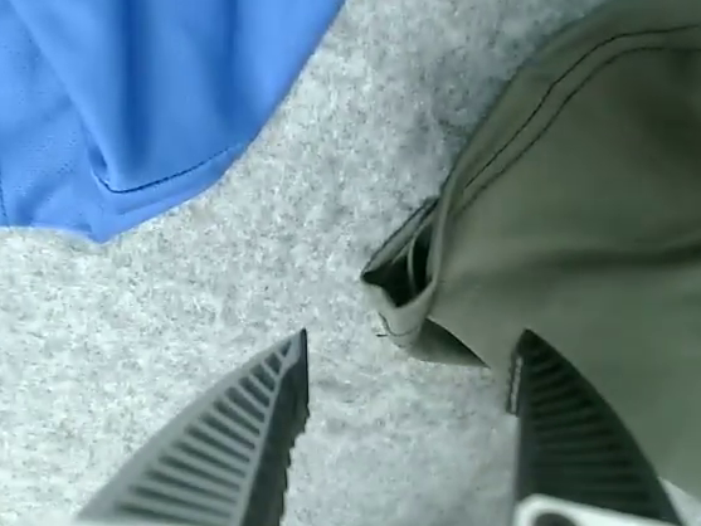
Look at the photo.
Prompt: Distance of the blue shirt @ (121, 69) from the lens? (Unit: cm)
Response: 15

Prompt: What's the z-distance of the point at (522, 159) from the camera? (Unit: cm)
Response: 18

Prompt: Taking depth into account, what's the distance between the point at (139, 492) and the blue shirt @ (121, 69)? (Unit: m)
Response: 0.11

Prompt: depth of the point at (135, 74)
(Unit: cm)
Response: 15

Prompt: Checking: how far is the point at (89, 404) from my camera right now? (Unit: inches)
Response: 8

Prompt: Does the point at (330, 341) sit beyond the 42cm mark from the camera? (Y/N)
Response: N.

